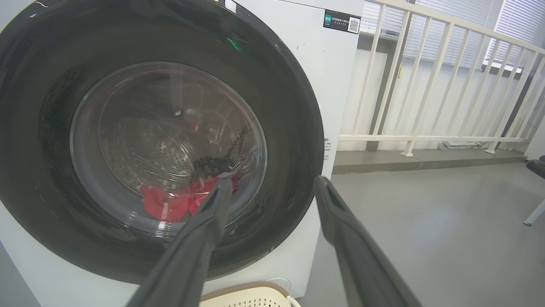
which one closer to camera, the spot at pixel (x=442, y=224) or the spot at pixel (x=265, y=250)? Return JSON. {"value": "spot at pixel (x=265, y=250)"}
From the camera, how far is the spot at pixel (x=390, y=209)? (in mm) Return JSON. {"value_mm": 1089}
What's the range from the camera to the spot at pixel (x=149, y=62)? (in mm) Return JSON. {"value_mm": 287}
So how far away from us is the spot at pixel (x=336, y=20) in this picture? (in mm) Return JSON. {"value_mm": 323}
Give me the range from the camera to the spot at pixel (x=394, y=14). (in mm) Return JSON. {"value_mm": 1214}
Would you say the spot at pixel (x=88, y=292) sits under 1000 mm away from the camera? Return JSON. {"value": true}
How far do you reckon the spot at pixel (x=149, y=62) is from the spot at pixel (x=88, y=292)? (in mm) Return JSON. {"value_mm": 479}
From the spot at pixel (x=390, y=209), how far is the spot at pixel (x=442, y=224)? (in mm) Return JSON. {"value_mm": 247}
